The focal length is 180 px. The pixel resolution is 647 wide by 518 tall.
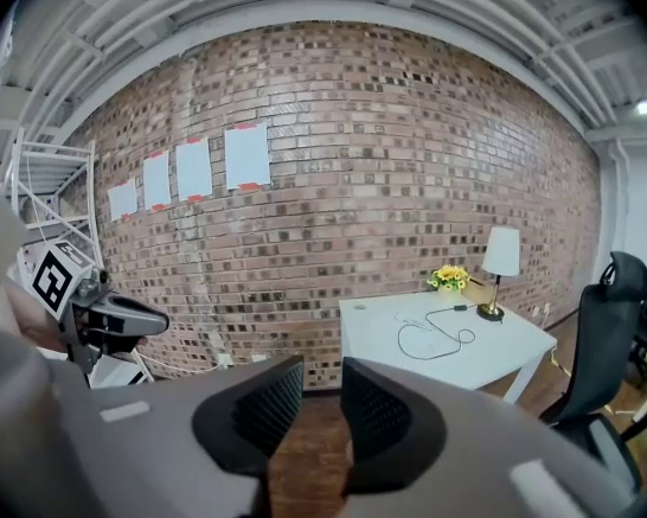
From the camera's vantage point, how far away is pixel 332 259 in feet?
2.82

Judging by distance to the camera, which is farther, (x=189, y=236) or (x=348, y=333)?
(x=189, y=236)

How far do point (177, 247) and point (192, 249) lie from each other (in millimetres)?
106

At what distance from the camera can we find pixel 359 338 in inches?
23.11

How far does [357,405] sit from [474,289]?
0.99 m

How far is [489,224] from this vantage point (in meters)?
0.84

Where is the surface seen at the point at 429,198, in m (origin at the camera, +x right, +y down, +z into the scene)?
(0.534, -0.312, 0.805)

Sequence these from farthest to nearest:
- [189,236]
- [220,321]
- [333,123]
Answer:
[220,321] > [189,236] > [333,123]

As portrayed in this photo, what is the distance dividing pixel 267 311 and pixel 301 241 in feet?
1.38

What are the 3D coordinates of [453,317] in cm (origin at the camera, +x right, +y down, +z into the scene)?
(55.3, 24.2, 63.4)

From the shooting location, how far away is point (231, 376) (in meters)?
0.06

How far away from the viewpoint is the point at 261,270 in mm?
859

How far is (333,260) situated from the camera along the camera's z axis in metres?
0.86

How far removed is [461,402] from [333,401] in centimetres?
134.6

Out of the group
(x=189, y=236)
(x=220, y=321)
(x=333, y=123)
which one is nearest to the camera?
(x=333, y=123)

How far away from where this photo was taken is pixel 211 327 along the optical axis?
0.92 m

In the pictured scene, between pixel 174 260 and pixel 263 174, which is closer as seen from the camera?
pixel 263 174

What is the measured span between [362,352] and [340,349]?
518mm

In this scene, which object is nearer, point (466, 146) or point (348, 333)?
point (348, 333)

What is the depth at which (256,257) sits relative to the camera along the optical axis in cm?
84.5

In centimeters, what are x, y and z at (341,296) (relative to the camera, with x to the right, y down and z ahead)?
(9.5, 19.6, 90.2)

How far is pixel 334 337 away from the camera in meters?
0.95

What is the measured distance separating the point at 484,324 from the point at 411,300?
0.35m
